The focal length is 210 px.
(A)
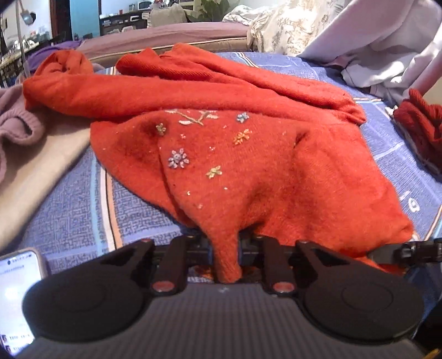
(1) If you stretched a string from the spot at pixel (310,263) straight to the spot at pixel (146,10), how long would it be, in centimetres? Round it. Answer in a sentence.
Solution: Taking depth into account, the spot at pixel (310,263) and the spot at pixel (146,10) are 504cm apart.
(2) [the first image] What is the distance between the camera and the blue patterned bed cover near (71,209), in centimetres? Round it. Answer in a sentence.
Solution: Along the camera's viewing axis, the blue patterned bed cover near (71,209) is 14cm out.
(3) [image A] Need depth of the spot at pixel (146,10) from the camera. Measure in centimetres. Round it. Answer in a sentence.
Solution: The spot at pixel (146,10) has a depth from the camera of 307cm.
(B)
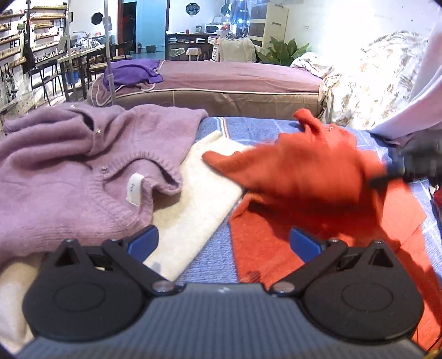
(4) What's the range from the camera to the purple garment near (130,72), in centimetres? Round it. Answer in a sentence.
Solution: Measured from the camera, the purple garment near (130,72) is 78cm away.
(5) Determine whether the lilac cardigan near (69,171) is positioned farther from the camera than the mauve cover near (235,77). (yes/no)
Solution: No
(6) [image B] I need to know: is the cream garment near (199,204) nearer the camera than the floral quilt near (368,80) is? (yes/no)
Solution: Yes
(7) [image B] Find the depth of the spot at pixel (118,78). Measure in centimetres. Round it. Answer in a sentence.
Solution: From where the picture was taken, the spot at pixel (118,78) is about 76cm away.
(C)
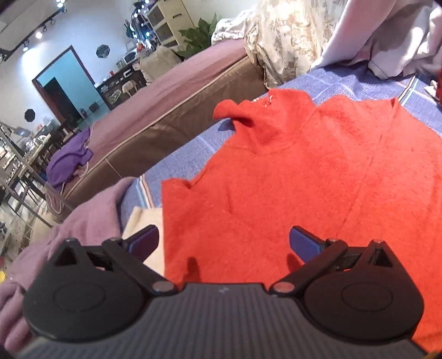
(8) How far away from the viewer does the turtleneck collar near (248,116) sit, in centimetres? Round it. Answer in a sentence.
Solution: In camera coordinates, the turtleneck collar near (248,116) has a depth of 36cm.
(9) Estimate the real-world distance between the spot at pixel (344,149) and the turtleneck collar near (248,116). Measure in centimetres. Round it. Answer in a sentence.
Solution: Between the spot at pixel (344,149) and the turtleneck collar near (248,116), the distance is 18cm.
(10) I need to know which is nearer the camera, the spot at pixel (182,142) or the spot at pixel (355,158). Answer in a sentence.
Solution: Depth-wise, of the spot at pixel (182,142) and the spot at pixel (355,158), the nearer is the spot at pixel (355,158).
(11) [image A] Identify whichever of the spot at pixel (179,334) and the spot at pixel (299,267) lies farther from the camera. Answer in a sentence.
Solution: From the camera's viewpoint, the farther of the spot at pixel (179,334) and the spot at pixel (299,267) is the spot at pixel (299,267).
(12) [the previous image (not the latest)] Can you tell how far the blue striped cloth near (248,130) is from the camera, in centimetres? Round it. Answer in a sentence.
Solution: The camera is separated from the blue striped cloth near (248,130) by 50cm.
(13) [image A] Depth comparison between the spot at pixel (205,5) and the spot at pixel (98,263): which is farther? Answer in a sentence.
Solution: Between the spot at pixel (205,5) and the spot at pixel (98,263), the greater distance from the camera belongs to the spot at pixel (205,5).
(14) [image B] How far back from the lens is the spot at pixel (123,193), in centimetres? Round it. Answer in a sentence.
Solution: Relative to the camera, the spot at pixel (123,193) sits at a depth of 27cm.
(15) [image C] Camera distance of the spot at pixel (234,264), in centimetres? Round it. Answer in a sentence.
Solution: The camera sees the spot at pixel (234,264) at a depth of 22cm.
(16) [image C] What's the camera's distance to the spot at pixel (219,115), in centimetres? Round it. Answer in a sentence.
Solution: In camera coordinates, the spot at pixel (219,115) has a depth of 39cm.
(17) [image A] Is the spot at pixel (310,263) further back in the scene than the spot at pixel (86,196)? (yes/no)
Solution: No
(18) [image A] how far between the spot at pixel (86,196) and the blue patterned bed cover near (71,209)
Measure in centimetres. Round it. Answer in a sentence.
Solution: The Euclidean distance from the spot at pixel (86,196) to the blue patterned bed cover near (71,209) measures 2cm.
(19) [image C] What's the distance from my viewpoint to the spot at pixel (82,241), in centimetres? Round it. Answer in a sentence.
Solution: The range from the camera to the spot at pixel (82,241) is 33cm.
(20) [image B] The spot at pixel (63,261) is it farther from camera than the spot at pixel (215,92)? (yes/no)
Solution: No
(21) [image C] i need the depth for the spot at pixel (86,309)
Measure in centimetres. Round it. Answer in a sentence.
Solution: The spot at pixel (86,309) sits 4cm from the camera.
